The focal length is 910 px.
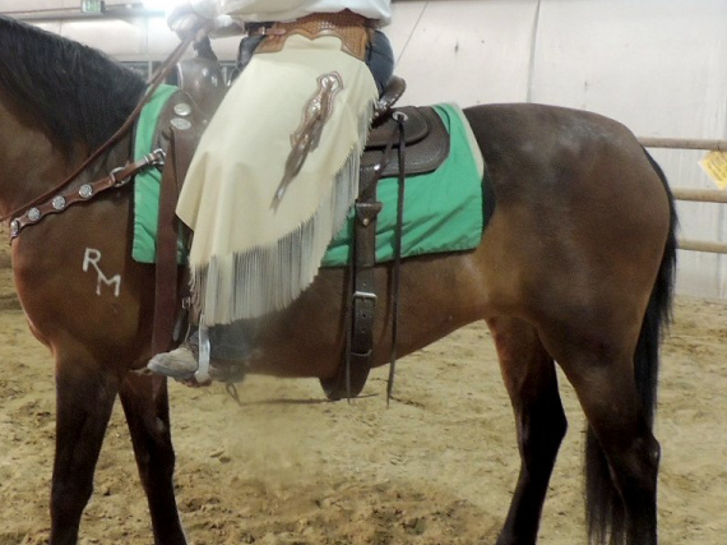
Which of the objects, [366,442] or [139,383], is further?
[366,442]

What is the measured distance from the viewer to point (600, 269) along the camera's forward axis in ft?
8.06

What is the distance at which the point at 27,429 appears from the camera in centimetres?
386

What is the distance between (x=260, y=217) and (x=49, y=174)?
626 mm

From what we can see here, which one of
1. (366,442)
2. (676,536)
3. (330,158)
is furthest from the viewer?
(366,442)

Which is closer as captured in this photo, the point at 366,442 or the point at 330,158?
the point at 330,158

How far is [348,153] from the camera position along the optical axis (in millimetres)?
2172

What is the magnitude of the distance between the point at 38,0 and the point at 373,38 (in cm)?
1035

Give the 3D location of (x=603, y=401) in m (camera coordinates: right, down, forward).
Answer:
(0.61, 0.33, 2.50)

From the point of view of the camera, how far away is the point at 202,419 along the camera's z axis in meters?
4.17

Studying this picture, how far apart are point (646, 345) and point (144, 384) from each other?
1.40 m

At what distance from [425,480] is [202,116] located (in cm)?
194

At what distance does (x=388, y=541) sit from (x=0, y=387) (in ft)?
7.61

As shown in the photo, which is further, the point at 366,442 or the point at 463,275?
the point at 366,442

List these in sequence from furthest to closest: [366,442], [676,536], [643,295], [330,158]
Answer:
[366,442] > [676,536] > [643,295] > [330,158]

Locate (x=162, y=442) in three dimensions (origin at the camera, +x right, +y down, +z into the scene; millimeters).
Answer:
(-573, 481, 2547)

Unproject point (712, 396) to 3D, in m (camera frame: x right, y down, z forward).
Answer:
(1.74, 0.62, 4.99)

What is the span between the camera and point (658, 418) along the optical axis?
4.50m

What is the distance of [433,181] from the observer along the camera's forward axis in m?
2.32

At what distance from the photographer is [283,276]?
83.4 inches

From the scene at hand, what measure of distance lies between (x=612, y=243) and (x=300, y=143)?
89 cm

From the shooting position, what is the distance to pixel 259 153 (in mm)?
2048

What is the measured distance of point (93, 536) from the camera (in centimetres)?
292
